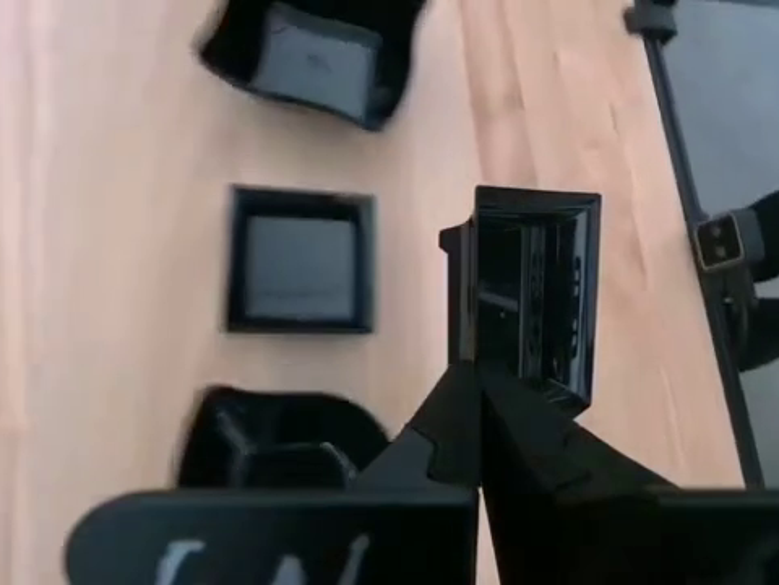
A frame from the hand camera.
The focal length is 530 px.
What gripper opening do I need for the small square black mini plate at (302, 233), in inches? approx. 2.3 inches
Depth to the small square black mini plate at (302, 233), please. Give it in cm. approx. 22.8 centimeters
